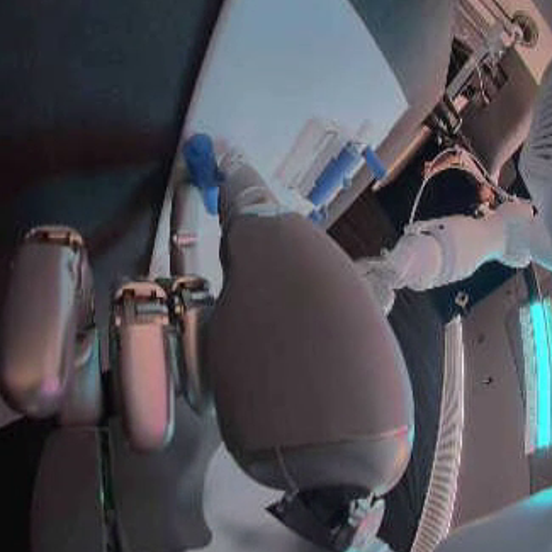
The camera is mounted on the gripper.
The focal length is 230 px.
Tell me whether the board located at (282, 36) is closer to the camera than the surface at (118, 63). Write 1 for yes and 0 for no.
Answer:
0
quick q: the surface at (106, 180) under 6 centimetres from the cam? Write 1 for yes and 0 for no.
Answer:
0
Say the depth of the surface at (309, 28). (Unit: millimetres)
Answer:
The camera is 89 millimetres from the surface at (309, 28).
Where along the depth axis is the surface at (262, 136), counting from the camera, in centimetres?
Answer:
It's about 13.5 centimetres away.
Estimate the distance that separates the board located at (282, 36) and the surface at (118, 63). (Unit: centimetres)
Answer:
About 7.4 centimetres.
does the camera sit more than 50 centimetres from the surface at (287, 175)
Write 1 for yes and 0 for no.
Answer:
0
